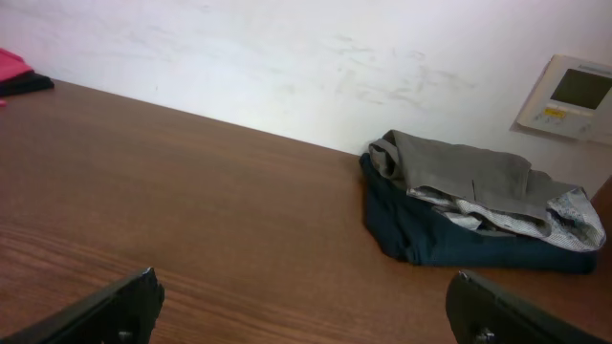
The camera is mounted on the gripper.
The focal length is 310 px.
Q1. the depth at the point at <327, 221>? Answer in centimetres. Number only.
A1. 41.8

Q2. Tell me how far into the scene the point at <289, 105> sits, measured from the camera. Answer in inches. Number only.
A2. 23.8

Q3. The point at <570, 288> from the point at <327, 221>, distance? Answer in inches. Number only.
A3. 13.0

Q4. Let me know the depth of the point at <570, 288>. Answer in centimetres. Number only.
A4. 40.3

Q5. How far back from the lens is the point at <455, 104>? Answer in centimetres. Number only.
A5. 56.3

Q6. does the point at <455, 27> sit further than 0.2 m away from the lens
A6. yes

